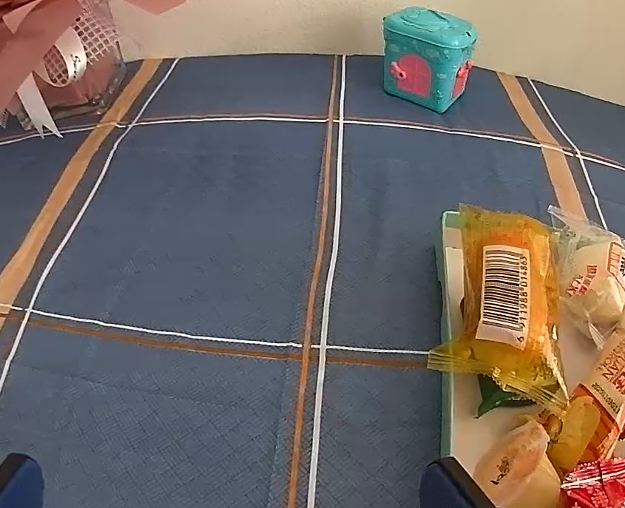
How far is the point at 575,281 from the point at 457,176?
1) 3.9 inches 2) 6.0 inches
2)
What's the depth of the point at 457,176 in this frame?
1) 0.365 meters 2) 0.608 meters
1)
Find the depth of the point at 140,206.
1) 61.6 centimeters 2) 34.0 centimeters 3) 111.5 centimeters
2)
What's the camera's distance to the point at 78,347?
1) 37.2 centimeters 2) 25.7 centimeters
2)
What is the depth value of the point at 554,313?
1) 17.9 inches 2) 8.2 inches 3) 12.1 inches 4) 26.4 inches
2)
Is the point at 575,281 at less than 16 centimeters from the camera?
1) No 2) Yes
1)
